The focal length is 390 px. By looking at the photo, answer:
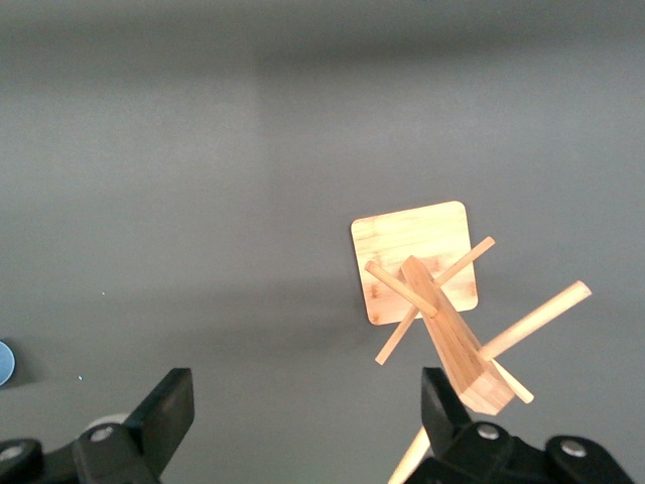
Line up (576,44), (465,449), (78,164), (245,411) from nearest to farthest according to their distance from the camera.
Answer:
(465,449) → (576,44) → (78,164) → (245,411)

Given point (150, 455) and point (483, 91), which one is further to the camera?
point (483, 91)

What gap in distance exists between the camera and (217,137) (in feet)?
1.83

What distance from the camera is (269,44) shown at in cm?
53.2

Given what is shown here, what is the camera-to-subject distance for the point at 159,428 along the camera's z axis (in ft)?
0.40

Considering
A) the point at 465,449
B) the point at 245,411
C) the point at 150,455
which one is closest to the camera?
the point at 465,449

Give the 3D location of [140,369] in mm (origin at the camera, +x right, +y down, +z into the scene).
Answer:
(-300, 205, 629)

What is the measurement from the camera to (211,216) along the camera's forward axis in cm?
57.8

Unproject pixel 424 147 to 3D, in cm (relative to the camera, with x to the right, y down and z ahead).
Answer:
(13.8, -13.3, 54.1)

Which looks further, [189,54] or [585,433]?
[585,433]

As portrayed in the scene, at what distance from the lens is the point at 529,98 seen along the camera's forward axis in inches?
20.52

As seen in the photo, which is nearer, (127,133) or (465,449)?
(465,449)

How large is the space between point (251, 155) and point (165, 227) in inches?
6.71

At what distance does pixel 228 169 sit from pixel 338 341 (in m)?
0.30

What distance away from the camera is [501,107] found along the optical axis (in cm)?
52.6

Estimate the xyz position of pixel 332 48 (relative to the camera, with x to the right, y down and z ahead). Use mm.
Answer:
(9, -265, 527)

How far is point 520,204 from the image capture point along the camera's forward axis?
1.791 feet

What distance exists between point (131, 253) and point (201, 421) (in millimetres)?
297

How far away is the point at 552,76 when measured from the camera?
51.5 cm

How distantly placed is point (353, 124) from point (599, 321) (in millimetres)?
459

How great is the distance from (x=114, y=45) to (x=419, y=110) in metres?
0.44

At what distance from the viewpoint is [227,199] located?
572 millimetres

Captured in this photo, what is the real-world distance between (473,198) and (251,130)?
12.91 inches
